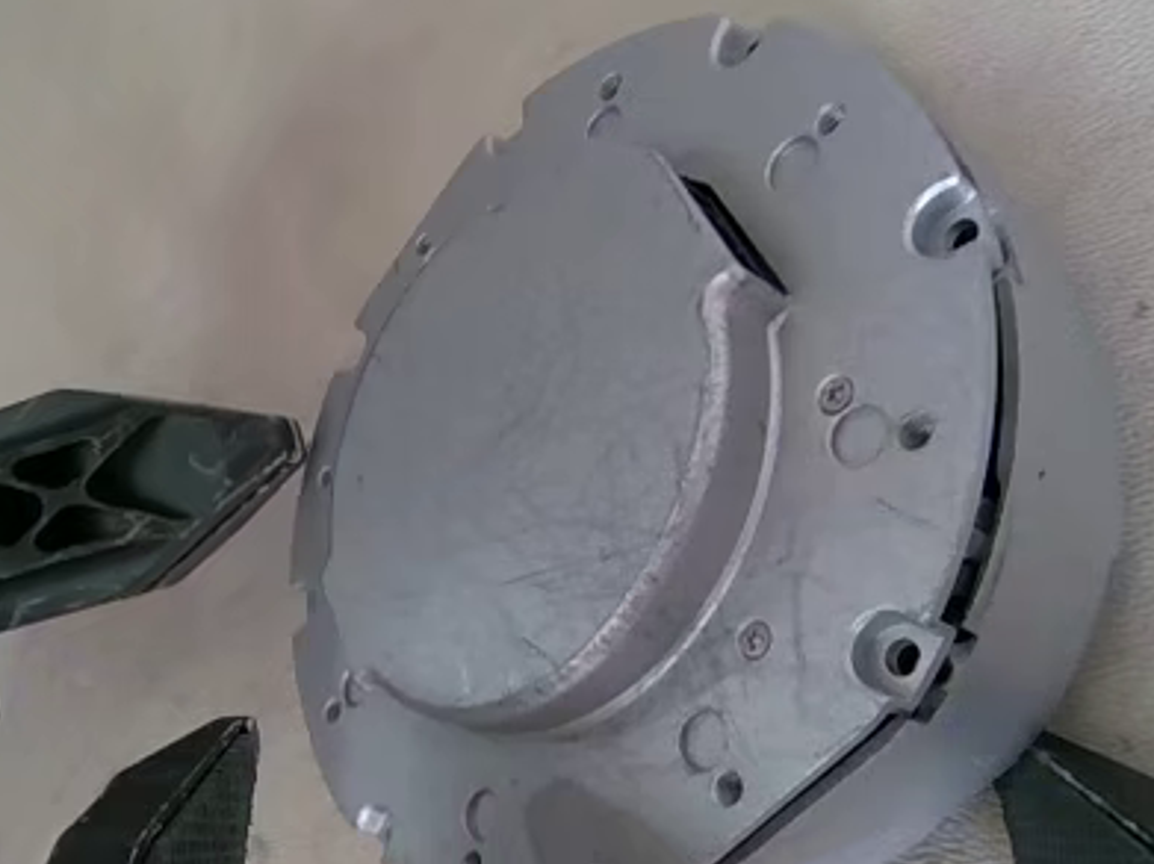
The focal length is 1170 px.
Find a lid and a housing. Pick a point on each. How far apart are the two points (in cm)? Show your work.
Lid: at (665, 446), depth ≈ 9.5 cm
Housing: at (1046, 638), depth ≈ 9.0 cm
Difference in the image plane ≈ 3.3 cm
Depth difference = 9.5 − 9.0 = 0.5 cm
Total distance = √(difference in the image plane² + depth difference²) = √(3.3² + 0.5²) = 3.3 cm
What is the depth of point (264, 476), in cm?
14.9
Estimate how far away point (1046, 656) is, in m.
0.09
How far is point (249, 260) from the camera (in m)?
0.23
